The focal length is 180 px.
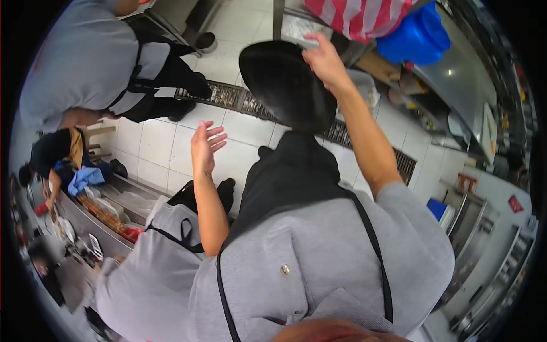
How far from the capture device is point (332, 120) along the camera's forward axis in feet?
1.598

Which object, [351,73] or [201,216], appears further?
[351,73]

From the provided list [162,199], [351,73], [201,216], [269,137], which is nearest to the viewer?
[201,216]

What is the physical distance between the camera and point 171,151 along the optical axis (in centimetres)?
131.7

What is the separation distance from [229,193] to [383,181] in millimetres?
1118

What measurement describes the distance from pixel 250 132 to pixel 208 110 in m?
0.395

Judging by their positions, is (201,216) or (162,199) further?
(162,199)

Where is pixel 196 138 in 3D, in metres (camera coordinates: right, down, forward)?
(-0.196, -0.089, 0.385)

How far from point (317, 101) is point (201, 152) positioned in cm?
36.7

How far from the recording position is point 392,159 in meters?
0.299

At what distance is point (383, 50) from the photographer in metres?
0.387

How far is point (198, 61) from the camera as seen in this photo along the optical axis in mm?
1112

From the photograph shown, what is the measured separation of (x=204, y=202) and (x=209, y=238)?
89 mm

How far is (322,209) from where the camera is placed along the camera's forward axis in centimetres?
23.0

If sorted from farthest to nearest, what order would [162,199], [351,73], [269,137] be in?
1. [269,137]
2. [162,199]
3. [351,73]

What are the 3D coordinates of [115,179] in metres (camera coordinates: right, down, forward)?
(-1.692, 0.037, 1.237)

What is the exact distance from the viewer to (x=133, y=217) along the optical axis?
2.905 feet

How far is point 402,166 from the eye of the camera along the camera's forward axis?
1425 millimetres

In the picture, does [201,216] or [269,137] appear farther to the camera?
[269,137]

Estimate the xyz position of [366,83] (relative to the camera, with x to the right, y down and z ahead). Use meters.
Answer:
(0.485, -0.501, 0.765)

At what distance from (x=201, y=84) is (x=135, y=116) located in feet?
2.114

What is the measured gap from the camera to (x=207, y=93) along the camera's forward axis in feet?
3.995

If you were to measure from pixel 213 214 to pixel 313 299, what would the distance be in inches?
12.69
